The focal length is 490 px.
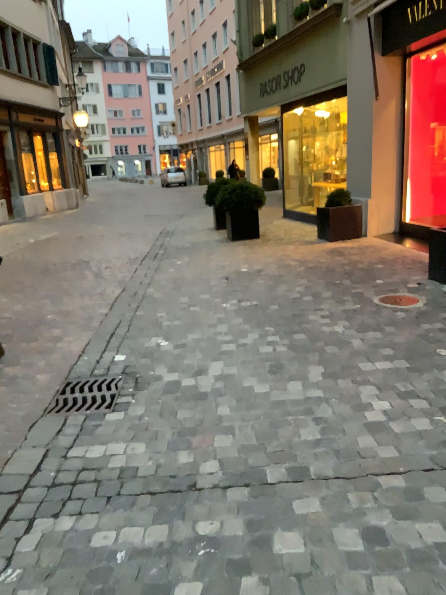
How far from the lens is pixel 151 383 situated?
3062 millimetres

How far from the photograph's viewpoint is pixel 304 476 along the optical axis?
204cm

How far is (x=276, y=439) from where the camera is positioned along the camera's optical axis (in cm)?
234

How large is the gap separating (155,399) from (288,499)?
115 centimetres

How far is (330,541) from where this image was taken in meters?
1.69

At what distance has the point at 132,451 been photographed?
2336mm

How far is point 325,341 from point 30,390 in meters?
1.99

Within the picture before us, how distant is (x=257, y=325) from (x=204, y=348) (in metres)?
0.60

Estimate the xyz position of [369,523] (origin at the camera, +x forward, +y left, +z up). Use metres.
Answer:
(1.76, -0.53, -0.83)

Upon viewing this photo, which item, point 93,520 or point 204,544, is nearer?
point 204,544

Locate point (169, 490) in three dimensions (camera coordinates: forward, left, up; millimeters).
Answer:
(2029, 216, -821)

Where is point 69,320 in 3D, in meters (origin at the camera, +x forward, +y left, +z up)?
(4.35, 1.35, -0.26)

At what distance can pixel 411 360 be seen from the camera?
3057 mm

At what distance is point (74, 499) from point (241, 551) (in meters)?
0.75

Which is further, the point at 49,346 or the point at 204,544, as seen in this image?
the point at 49,346

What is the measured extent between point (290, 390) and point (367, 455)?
721mm

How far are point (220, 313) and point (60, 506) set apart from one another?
2.53 m

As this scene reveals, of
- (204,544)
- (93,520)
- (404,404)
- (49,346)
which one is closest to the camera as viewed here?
(204,544)

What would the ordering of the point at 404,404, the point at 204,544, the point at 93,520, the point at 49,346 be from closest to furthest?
the point at 204,544
the point at 93,520
the point at 404,404
the point at 49,346

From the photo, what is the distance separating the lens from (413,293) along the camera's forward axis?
442 cm

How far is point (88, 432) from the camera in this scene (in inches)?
100.0

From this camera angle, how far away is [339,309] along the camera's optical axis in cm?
421
